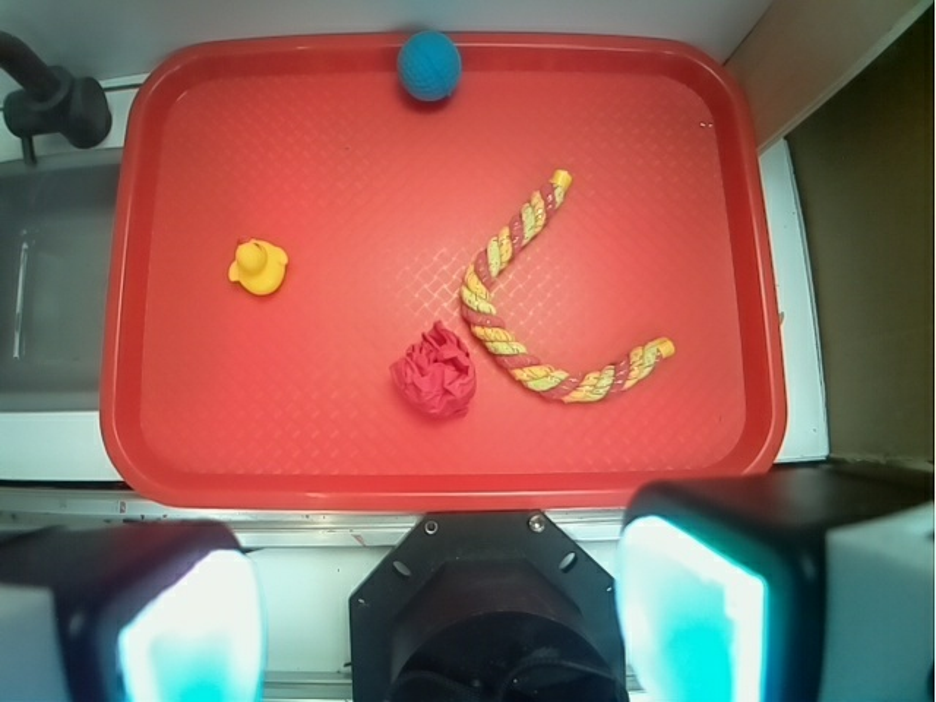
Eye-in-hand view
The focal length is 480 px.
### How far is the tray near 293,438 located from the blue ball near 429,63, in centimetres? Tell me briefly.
My estimate is 25.3 centimeters.

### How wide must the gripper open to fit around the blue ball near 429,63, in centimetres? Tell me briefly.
4.1 centimeters wide.

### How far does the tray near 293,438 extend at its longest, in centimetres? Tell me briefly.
Around 42.1 centimeters long.

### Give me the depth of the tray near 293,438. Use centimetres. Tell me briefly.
Looks like 29.7 centimeters.

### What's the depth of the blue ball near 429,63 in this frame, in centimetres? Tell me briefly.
The camera is 30.2 centimeters from the blue ball near 429,63.

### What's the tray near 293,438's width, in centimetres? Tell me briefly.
Close to 26.3 centimeters.

